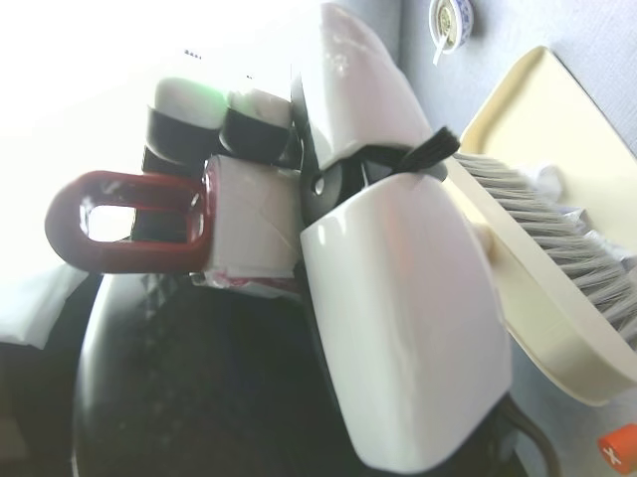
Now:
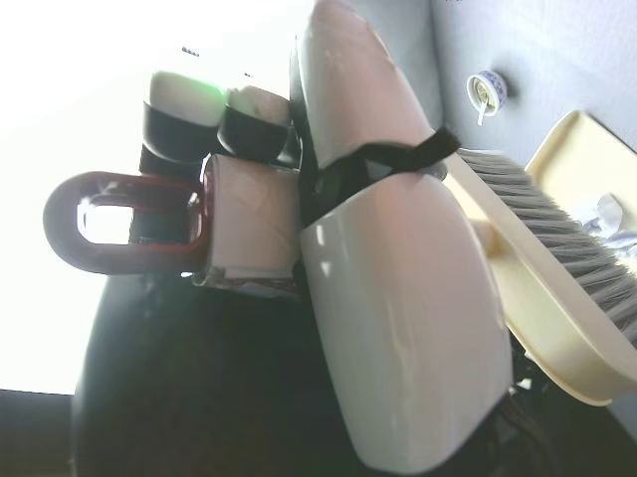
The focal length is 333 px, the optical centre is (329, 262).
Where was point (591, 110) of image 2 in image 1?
[556, 47]
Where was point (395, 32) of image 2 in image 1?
out of view
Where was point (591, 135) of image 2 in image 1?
[552, 78]
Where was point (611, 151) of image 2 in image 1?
[569, 101]
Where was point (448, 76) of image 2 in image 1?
[413, 11]
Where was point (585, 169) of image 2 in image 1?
[535, 127]
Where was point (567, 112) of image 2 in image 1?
[530, 48]
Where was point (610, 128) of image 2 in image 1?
[575, 70]
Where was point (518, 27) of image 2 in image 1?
out of view
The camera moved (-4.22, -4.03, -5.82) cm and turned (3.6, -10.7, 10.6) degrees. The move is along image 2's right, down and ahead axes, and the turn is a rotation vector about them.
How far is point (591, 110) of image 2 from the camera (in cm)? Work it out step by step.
Match in image 1: (556, 47)
Lens distortion: too large to triangulate
Depth: about 24.7 cm
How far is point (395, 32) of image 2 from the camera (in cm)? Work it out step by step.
Match in image 1: out of view, so can't triangulate
Depth: about 40.4 cm
